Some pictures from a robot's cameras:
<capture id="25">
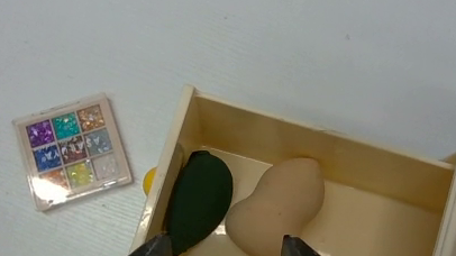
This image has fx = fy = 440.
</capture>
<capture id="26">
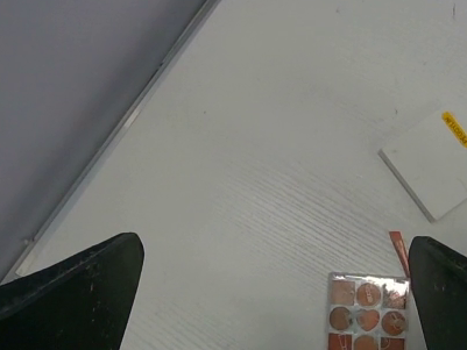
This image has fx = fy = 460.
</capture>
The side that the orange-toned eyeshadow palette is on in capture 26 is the right.
